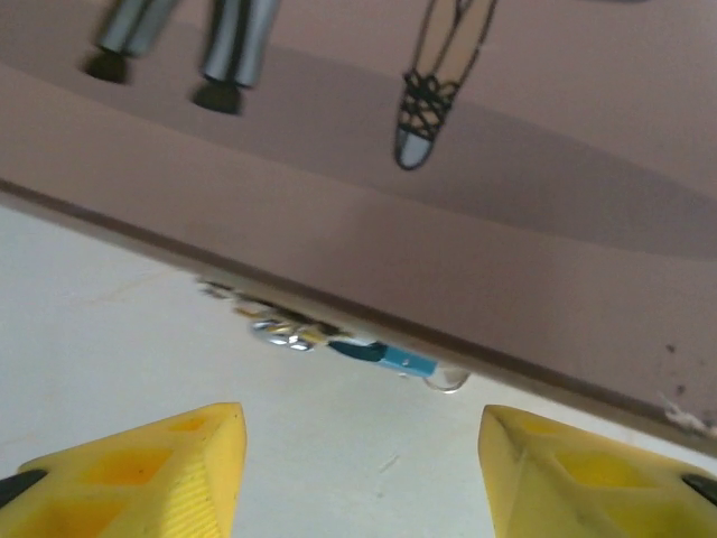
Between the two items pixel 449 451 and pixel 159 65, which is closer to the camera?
pixel 159 65

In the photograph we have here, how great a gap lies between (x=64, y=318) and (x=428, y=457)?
4.95 inches

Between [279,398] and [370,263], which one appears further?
[279,398]

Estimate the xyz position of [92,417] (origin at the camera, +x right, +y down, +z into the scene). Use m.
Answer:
(-0.087, 0.049, 0.143)

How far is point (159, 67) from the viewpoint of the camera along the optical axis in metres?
0.053

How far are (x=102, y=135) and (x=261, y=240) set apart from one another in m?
0.024

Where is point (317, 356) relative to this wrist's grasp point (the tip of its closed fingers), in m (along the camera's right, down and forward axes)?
(-0.013, -0.007, 0.041)

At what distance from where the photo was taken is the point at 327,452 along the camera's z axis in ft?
0.439

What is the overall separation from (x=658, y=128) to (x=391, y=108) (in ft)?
0.094

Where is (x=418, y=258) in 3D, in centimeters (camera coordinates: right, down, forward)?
(0.7, -0.1, 5.0)

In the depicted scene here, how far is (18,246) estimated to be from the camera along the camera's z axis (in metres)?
0.148

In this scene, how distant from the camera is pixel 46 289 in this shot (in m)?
0.146

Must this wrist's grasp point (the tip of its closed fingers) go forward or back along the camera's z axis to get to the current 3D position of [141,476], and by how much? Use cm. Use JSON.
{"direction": "back", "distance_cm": 2.1}

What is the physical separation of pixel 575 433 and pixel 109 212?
81mm

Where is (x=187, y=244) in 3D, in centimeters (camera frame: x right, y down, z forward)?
(-2.0, -0.3, 5.3)

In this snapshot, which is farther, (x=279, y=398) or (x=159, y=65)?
(x=279, y=398)

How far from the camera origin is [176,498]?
6.3 cm

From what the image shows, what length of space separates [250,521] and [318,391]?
0.047m

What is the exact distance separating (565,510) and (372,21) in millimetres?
66

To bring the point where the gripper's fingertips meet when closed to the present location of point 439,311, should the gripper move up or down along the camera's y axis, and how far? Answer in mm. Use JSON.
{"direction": "up", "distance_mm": 29}

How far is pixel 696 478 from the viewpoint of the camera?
0.063 meters

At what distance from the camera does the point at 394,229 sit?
0.050m

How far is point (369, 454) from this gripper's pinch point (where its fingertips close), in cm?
4.4

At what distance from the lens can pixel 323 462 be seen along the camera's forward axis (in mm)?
134

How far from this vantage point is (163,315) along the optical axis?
141mm
